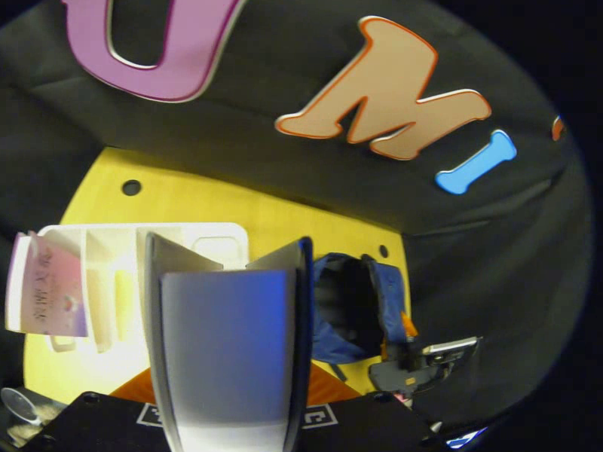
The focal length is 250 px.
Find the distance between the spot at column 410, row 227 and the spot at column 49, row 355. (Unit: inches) About 46.5 in.
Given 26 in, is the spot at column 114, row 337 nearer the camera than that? Yes.
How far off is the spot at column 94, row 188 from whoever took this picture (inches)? Looks like 17.3 in.
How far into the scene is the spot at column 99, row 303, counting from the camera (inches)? Its depth is about 11.7 in.
